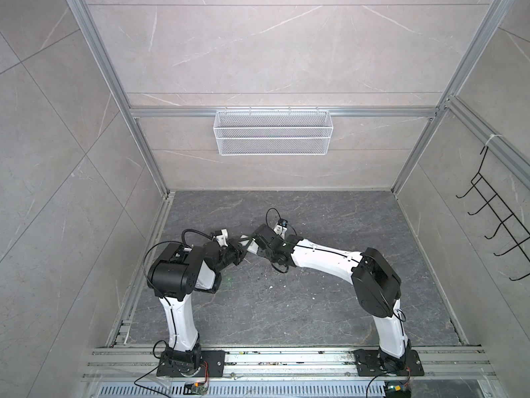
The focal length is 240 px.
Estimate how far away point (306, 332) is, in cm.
81.1
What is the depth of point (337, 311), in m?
0.857
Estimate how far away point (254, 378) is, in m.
0.730
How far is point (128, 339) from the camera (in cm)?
80.0
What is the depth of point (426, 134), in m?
1.002
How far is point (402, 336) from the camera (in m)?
0.617
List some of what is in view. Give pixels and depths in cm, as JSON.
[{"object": "aluminium mounting rail", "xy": [104, 364], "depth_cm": 76.1}, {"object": "white wire mesh basket", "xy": [303, 134], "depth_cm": 90.2}]
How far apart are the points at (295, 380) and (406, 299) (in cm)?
48.6
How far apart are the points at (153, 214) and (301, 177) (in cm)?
75.1
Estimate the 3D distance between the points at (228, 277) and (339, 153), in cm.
72.3
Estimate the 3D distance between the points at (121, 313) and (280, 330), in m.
0.592
